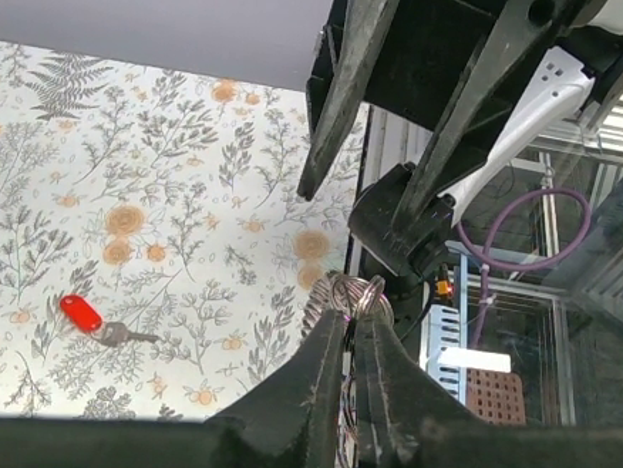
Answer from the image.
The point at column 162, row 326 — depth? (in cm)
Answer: 54.8 cm
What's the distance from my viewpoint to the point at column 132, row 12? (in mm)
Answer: 756 mm
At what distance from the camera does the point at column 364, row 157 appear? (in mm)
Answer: 683 mm
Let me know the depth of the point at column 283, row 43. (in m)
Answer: 0.755 m
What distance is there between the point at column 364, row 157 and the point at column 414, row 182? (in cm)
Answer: 52.7 cm
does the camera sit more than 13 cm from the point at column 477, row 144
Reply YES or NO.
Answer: YES
